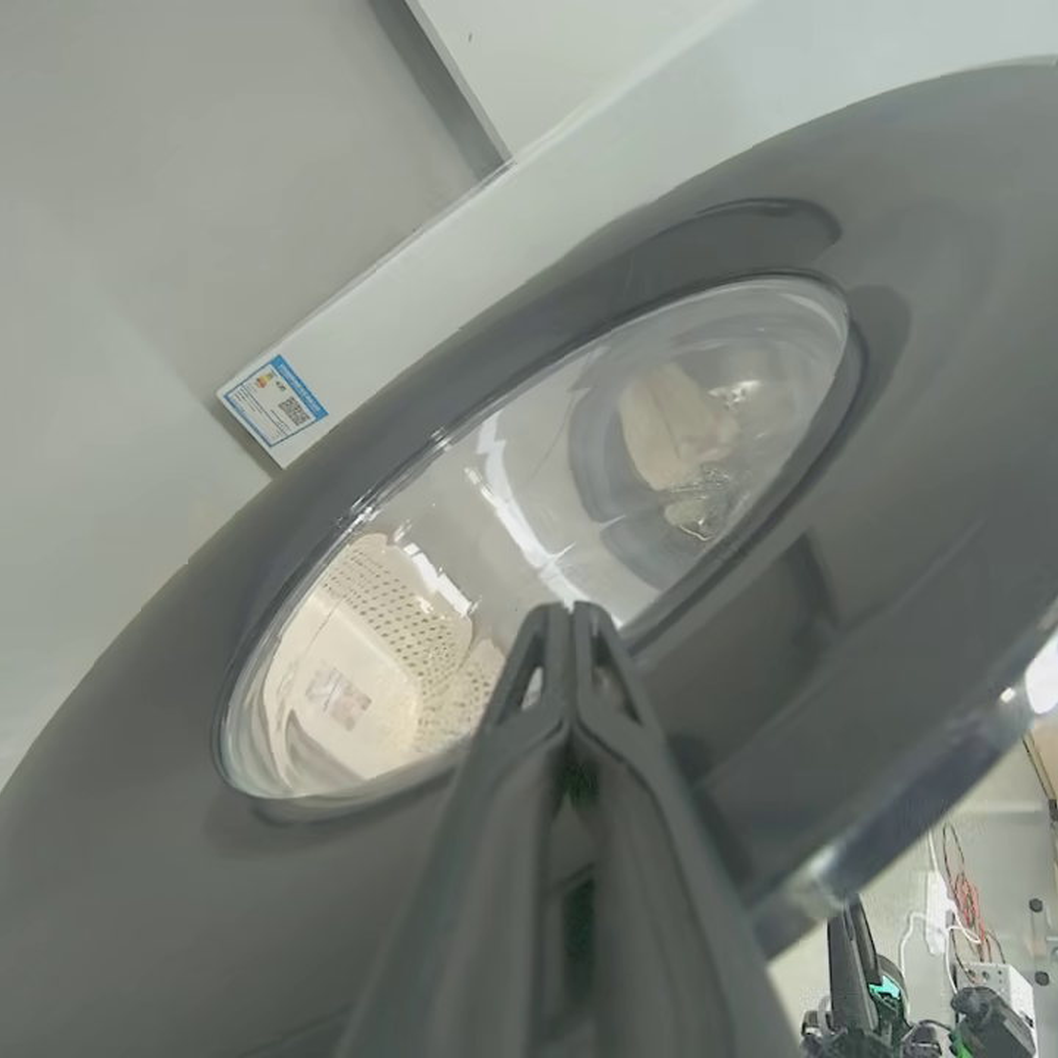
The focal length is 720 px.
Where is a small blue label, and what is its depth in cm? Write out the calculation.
Position in the image: (274, 401)
Endpoints: (250, 374), (296, 433)
Size in pixels = sqrt((296 - 250)^2 + (433 - 374)^2) = 75 px
True size: about 6.9 cm
Depth = focal length * true size / size in pixels = 720 * 6.9 / 75 = 66.2 cm
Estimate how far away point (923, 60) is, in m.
0.357
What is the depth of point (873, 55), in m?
0.360
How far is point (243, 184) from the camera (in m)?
0.849
